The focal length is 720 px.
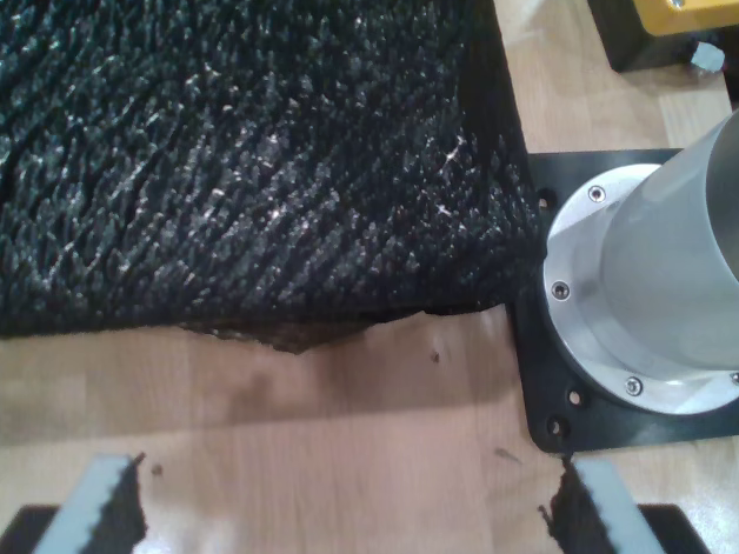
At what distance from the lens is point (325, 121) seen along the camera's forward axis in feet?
0.823

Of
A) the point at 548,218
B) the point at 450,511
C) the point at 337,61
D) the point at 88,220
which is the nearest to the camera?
the point at 88,220

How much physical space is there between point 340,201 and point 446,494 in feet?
0.500

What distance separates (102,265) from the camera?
8.90 inches

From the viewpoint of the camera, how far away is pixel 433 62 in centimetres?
26.7

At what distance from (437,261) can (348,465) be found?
12.0 cm

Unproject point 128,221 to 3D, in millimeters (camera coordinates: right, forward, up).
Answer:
(-77, 230, 18)

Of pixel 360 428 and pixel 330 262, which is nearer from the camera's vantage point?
pixel 330 262

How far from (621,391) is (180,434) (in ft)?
0.651

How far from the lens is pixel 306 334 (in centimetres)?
29.2

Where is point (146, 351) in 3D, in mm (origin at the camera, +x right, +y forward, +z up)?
(-98, 316, -33)

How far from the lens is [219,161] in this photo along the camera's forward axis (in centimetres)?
24.0

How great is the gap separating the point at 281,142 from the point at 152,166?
43 millimetres

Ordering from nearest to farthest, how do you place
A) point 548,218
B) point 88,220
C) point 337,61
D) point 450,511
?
point 88,220 → point 337,61 → point 450,511 → point 548,218

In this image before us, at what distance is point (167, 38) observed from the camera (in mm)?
252

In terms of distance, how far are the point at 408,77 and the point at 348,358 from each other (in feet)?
0.429

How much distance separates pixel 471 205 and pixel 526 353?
11.1cm

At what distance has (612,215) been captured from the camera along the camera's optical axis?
0.332 m

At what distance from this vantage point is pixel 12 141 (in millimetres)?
232

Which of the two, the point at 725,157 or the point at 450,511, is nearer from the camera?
the point at 725,157

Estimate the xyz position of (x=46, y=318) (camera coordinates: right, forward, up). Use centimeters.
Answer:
(-10.0, 22.4, -1.3)

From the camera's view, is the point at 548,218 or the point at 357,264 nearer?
the point at 357,264

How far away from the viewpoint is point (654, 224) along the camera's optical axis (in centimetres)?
27.9
